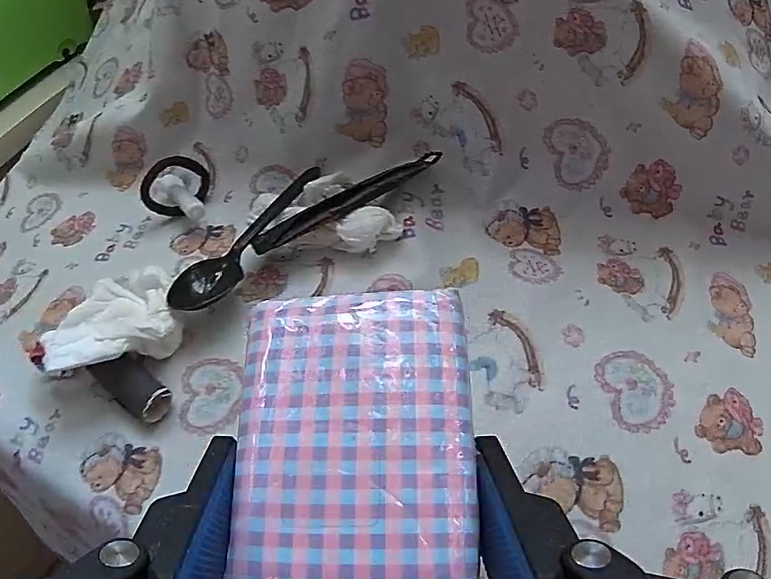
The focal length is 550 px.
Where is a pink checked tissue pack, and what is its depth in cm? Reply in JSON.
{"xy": [353, 496], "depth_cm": 9.9}
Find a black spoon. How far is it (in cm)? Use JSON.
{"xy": [205, 281], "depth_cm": 22.6}
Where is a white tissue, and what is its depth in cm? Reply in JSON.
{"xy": [121, 316], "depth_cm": 21.8}
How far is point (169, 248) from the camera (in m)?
0.277
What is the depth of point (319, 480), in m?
0.101
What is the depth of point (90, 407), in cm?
21.3
